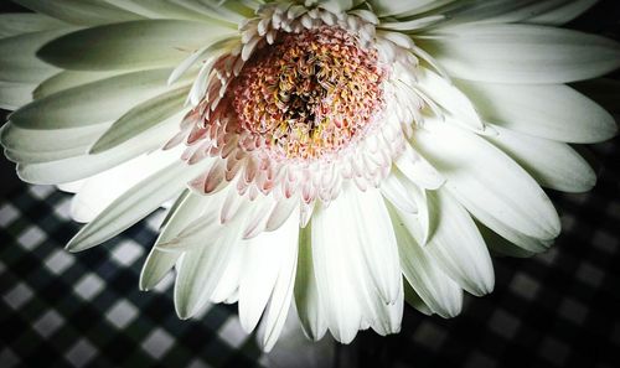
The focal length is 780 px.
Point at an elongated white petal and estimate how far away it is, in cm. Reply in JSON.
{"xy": [132, 45], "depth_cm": 10.7}
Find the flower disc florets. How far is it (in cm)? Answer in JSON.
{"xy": [309, 93], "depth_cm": 14.1}
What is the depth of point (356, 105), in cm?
14.1
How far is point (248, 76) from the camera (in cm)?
13.2
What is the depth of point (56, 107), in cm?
10.6
